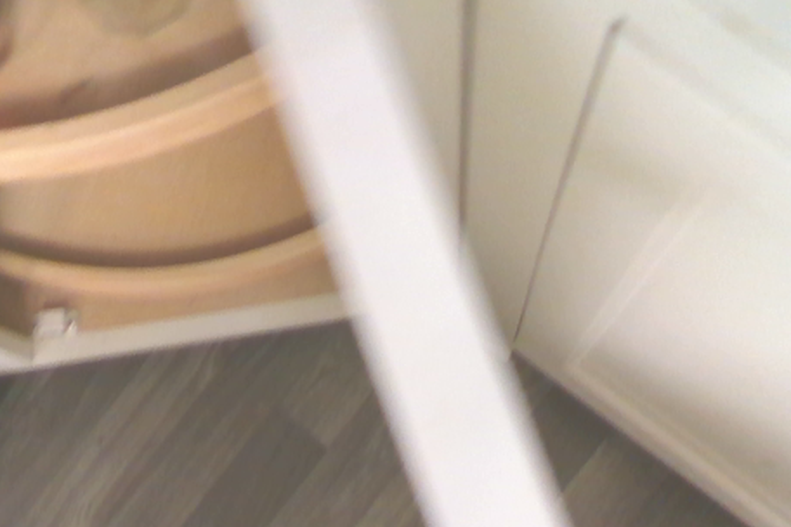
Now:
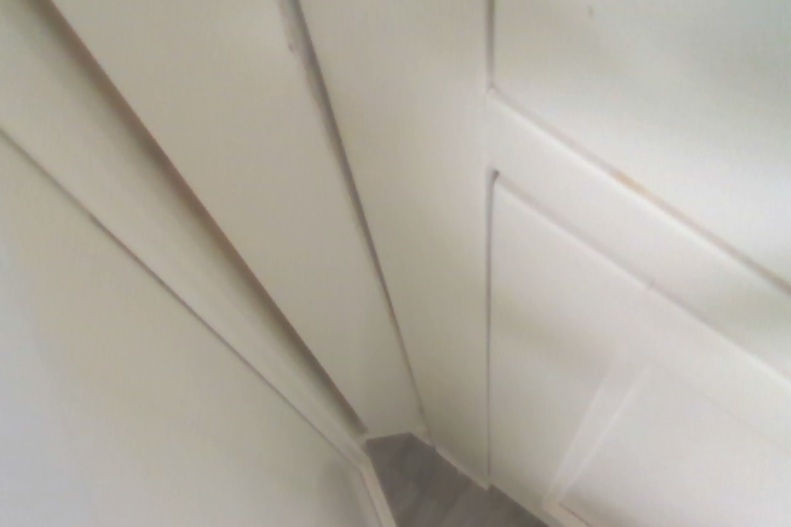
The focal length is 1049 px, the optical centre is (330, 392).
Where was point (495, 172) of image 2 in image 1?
[614, 25]
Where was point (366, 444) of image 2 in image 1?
hidden
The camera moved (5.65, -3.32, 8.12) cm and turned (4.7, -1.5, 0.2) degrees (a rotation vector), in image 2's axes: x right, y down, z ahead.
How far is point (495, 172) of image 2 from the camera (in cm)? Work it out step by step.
Same point in image 1: (614, 25)
Lens distortion: small
Without the rotation = (614, 25) rotated by (-4.7, 1.5, -0.2) degrees = (635, 116)
Shift in x = 635 - 495 = 140 px
Pixels from centre = 635 - 330 = 305 px
Depth = (focal length · move right - pixels from centre · move ahead) / shift = (1049 · 5.65 - 305 · 8.12) / 140 = (5926.85 - 2476.6) / 140 = 3450.25 / 140 = 24.6 cm
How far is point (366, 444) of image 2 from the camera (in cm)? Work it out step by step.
Same point in image 1: hidden, so can't triangulate
Estimated depth ≈ 90.2 cm
